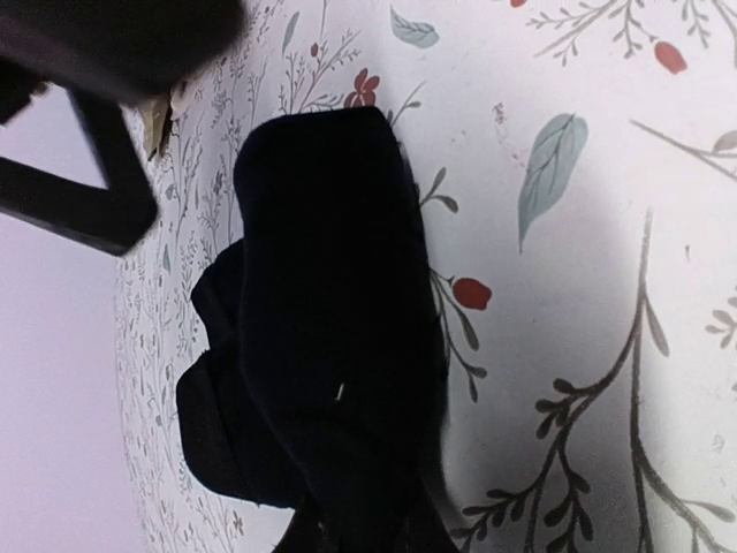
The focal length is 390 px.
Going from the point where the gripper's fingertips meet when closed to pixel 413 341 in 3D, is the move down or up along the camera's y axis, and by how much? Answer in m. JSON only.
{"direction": "up", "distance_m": 0.036}

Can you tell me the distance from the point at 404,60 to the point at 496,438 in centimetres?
10.9

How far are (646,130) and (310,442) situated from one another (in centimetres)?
8.7

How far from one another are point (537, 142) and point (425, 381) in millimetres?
60

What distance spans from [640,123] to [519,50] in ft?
0.119

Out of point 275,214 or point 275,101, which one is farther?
point 275,101

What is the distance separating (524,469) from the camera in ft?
0.243

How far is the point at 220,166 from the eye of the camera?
0.702 ft

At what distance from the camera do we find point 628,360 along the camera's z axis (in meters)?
0.061

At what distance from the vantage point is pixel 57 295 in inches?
18.92

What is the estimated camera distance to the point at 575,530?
0.063m

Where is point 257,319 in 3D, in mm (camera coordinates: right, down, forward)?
(-20, 9, 72)

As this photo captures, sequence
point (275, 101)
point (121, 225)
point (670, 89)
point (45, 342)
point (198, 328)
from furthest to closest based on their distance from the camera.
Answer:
point (45, 342), point (198, 328), point (275, 101), point (121, 225), point (670, 89)

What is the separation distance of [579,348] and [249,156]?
0.083 metres

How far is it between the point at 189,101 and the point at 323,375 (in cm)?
31.4

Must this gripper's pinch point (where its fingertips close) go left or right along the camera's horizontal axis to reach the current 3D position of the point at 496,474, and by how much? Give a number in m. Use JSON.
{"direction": "right", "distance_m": 0.030}

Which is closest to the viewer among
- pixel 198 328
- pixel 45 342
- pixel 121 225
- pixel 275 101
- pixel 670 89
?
pixel 670 89

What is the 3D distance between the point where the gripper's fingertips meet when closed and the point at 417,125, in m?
0.095

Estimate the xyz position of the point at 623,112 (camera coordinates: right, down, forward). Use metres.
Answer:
(0.052, -0.032, 0.063)

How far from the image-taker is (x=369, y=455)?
0.221ft

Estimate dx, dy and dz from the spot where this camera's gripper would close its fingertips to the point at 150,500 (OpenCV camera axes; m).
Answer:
(-0.253, 0.218, 0.265)

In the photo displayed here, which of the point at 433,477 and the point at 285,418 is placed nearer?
the point at 285,418

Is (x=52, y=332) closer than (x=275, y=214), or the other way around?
(x=275, y=214)

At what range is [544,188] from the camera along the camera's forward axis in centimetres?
7.7

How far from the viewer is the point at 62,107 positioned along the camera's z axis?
1.781 ft

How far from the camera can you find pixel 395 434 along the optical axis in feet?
0.233

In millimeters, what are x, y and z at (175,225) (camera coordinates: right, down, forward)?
(-145, -35, 275)
